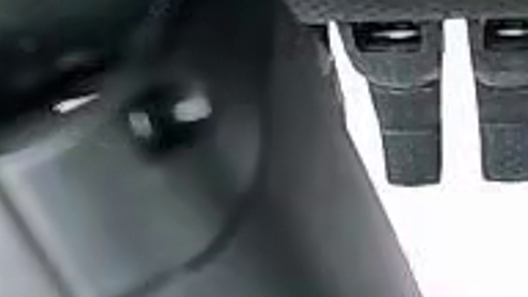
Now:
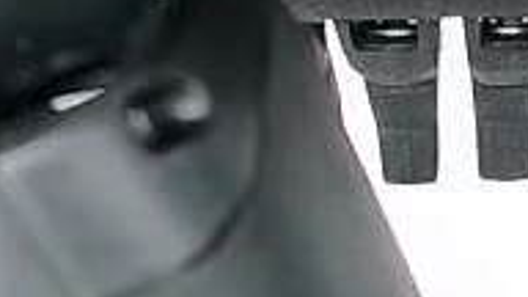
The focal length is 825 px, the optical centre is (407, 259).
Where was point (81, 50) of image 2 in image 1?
on the gripper
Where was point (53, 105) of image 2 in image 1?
on the gripper
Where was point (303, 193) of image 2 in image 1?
on the gripper
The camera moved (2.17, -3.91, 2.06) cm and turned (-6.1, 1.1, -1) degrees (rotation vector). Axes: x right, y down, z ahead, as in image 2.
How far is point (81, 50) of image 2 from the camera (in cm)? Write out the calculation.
In image 1: it moves with the camera, so can't triangulate
Estimated depth ≈ 6.2 cm
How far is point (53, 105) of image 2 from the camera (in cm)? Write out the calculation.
In image 1: it moves with the camera, so can't triangulate
Estimated depth ≈ 6.0 cm
